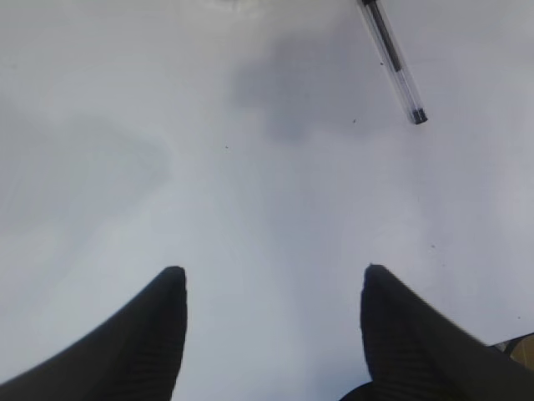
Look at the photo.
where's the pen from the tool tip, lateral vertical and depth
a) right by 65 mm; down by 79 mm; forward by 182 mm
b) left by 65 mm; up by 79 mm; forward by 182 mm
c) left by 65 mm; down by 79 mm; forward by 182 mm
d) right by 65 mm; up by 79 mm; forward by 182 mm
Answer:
d
